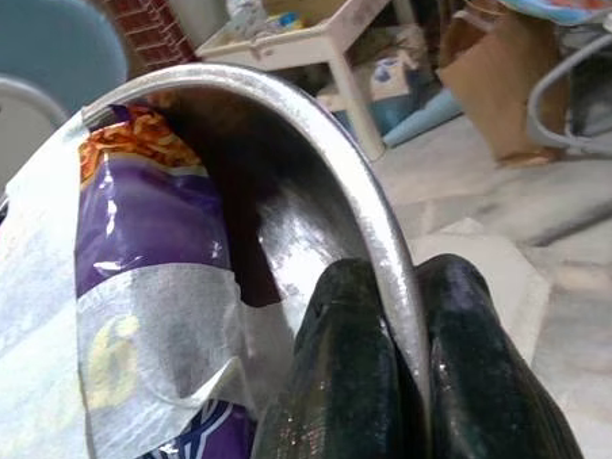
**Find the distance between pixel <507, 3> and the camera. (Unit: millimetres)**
1108

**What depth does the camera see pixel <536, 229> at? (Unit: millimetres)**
1095

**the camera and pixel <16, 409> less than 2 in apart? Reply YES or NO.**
NO.

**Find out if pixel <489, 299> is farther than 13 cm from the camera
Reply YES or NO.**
NO.

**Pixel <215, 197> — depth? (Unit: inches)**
5.1

